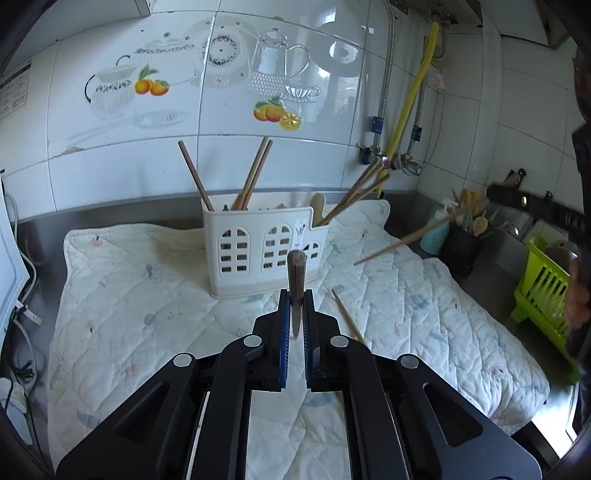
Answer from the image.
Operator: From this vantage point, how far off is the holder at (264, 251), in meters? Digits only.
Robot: 0.319
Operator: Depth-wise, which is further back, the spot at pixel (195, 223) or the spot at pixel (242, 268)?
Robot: spot at pixel (195, 223)
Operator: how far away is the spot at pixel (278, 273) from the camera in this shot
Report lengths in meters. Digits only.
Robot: 0.349
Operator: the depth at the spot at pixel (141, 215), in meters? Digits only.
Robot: 0.343
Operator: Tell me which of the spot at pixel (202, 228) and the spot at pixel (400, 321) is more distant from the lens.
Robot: spot at pixel (202, 228)
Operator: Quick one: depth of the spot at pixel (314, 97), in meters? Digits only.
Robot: 0.400
